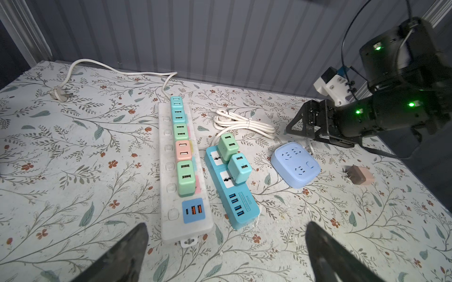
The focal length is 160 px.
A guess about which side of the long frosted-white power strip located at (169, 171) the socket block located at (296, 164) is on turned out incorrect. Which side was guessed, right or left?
left

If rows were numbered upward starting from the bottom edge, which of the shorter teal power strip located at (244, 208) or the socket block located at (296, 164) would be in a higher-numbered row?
the socket block

